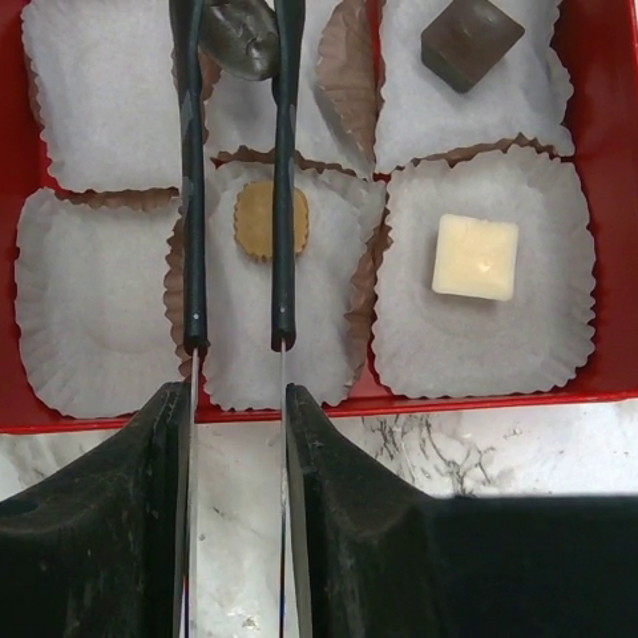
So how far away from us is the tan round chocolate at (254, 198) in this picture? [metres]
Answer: That's 0.203m.
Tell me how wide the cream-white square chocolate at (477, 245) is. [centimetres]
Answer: About 2.6cm.
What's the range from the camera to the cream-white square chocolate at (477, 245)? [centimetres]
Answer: Approximately 19.7cm.
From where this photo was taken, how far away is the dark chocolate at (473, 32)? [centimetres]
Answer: Its depth is about 19.9cm.
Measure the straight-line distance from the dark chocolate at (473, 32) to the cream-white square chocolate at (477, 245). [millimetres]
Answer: Around 75mm.
